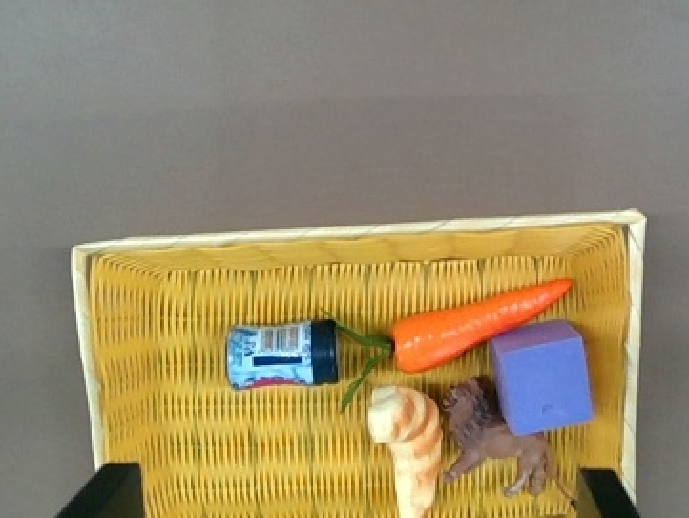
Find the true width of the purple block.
64 mm
